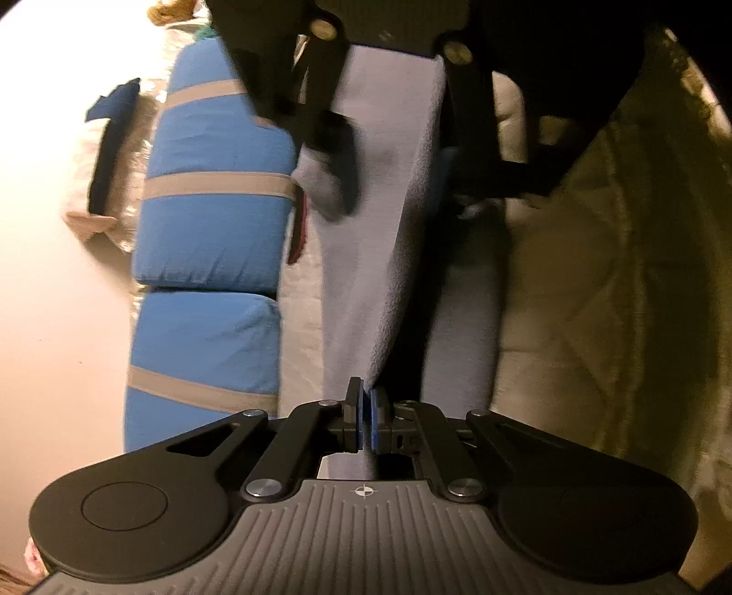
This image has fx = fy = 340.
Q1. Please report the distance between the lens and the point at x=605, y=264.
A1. 10.9 centimeters.

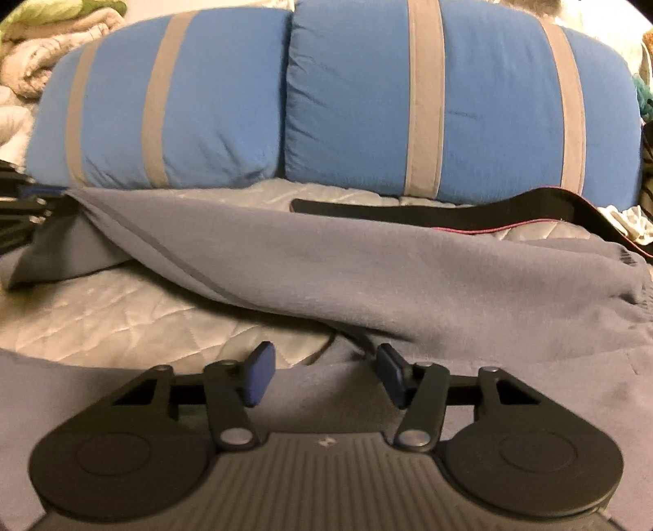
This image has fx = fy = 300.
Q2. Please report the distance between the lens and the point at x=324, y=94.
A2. 33.6 centimeters.

